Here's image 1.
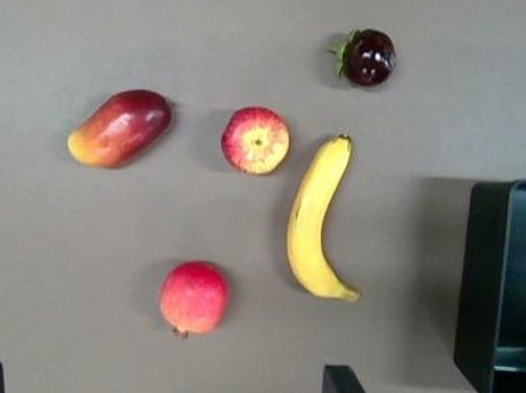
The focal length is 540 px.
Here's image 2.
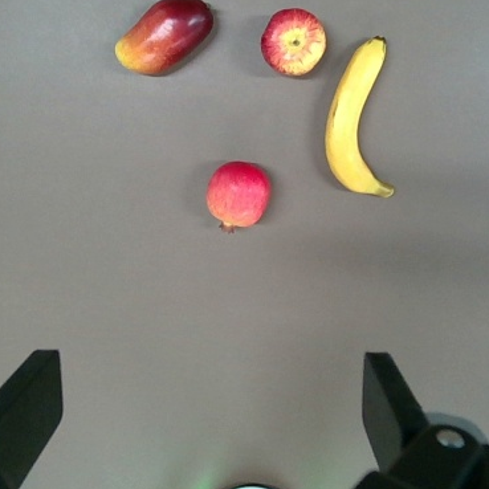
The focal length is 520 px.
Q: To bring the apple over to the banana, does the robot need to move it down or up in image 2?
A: down
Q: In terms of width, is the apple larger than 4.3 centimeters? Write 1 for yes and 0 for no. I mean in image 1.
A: 1
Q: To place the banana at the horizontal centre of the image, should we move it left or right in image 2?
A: left
